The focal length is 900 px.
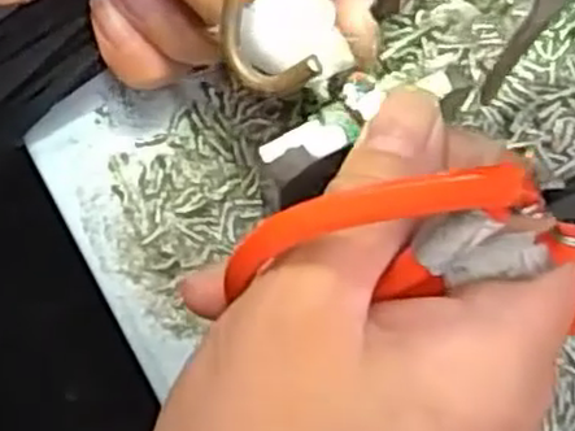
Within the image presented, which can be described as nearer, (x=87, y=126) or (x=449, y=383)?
(x=449, y=383)

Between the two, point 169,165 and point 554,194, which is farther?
point 169,165

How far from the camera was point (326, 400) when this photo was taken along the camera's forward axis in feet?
0.52

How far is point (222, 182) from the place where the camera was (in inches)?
9.18

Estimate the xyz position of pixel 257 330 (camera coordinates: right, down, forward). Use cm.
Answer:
(-0.6, 2.1, 16.5)

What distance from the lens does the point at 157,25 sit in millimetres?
204

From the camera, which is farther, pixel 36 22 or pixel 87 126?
pixel 87 126

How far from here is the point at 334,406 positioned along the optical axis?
0.16m

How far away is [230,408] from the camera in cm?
16.1

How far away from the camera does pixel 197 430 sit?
0.530 feet

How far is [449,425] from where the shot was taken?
156 mm

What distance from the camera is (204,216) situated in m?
0.23

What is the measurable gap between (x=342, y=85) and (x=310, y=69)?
1.08 inches

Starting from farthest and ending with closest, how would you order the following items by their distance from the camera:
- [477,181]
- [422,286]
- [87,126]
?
[87,126]
[422,286]
[477,181]

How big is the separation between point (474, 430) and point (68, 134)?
13.5 centimetres

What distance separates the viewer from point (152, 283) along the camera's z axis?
0.23m

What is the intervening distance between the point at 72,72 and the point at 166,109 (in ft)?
0.09

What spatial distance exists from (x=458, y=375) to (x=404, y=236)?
2.9cm

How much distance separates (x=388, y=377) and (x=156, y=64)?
0.316ft

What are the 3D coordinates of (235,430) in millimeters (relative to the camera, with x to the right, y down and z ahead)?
(-9, 37, 159)

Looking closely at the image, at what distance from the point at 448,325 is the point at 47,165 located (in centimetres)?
12.3

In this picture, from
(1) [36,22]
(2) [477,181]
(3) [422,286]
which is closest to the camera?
(2) [477,181]

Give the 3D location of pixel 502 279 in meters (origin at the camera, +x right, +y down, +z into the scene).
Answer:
(0.040, 0.012, 0.167)
